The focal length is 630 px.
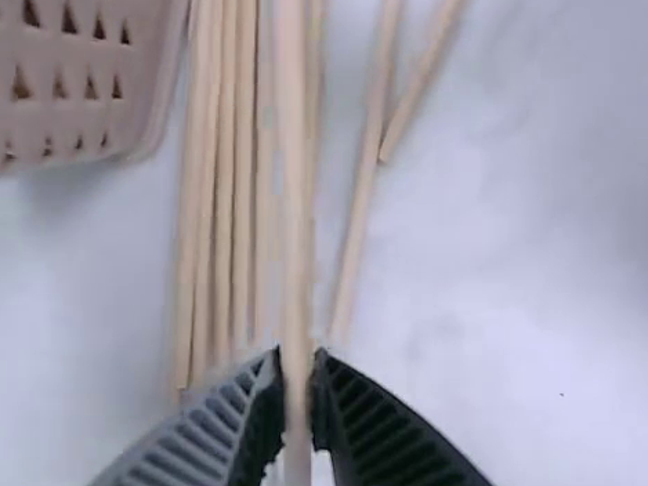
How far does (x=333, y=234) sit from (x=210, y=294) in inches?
2.00

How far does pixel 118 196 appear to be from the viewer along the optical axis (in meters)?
0.22

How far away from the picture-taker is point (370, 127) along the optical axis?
20.3 cm

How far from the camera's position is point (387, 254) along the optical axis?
0.21 meters

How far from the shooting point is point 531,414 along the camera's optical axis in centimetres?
22.8

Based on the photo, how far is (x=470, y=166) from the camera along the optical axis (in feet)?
0.67

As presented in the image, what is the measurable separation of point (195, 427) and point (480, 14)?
0.15 metres

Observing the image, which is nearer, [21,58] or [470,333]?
[21,58]

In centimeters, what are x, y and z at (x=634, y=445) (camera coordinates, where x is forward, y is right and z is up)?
(22.8, 11.2, -7.3)

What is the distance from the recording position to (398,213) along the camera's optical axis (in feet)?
0.69

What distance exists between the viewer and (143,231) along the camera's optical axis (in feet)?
0.72

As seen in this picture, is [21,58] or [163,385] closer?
[21,58]

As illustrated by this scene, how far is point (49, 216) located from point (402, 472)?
17.2 centimetres

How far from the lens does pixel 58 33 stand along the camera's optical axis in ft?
0.47

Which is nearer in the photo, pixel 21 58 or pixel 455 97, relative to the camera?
pixel 21 58

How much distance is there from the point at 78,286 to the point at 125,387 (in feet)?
0.14

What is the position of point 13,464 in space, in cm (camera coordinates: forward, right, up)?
(25.8, -12.9, -9.2)

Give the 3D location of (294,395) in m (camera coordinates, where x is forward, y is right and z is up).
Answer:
(0.131, -0.006, -0.032)

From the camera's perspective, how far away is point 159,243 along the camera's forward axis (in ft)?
0.73

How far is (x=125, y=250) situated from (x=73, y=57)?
86 millimetres

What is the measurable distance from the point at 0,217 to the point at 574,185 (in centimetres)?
19.7
